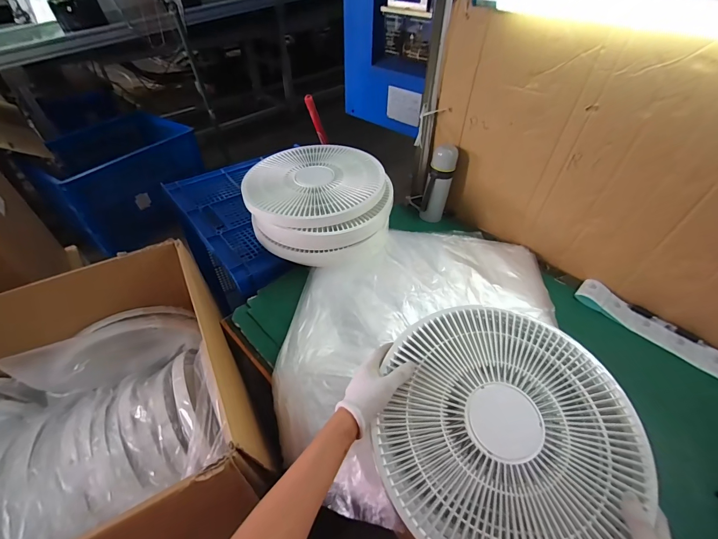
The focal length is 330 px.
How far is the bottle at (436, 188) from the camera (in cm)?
91.5
